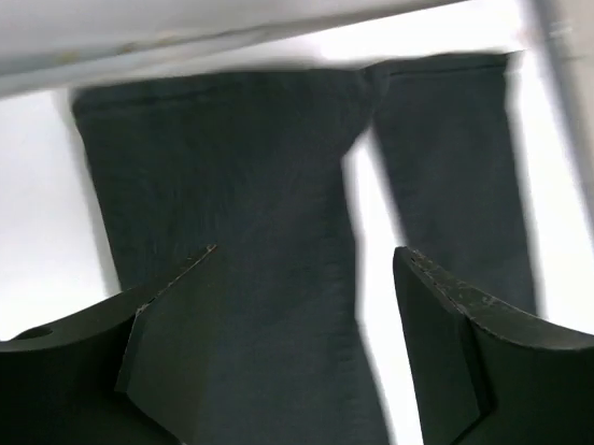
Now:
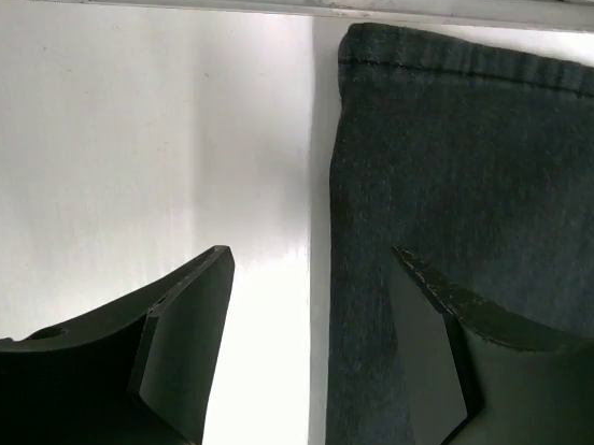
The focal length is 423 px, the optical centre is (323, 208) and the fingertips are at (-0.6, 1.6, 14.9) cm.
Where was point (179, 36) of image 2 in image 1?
out of view
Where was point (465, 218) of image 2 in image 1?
[210, 195]
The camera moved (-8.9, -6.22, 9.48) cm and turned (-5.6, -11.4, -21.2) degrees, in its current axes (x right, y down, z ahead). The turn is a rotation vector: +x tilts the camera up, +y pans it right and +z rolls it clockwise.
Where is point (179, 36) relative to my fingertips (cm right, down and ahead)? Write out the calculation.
In image 1: out of view, so can't triangulate
Depth ~ 15.8 cm
Right of the camera = (x - centre x) * depth / focal length = (179 - 323) * 15.8 / 423 = -5.4 cm
Down from the camera = (y - centre y) * depth / focal length = (36 - 208) * 15.8 / 423 = -6.4 cm
Offset = (right, down, depth) - fingertips = (-5.4, -6.4, 15.8) - (-0.6, 1.6, 14.9) = (-4.8, -8.0, 0.9) cm
If I closed now, would that point be between the fingertips? no
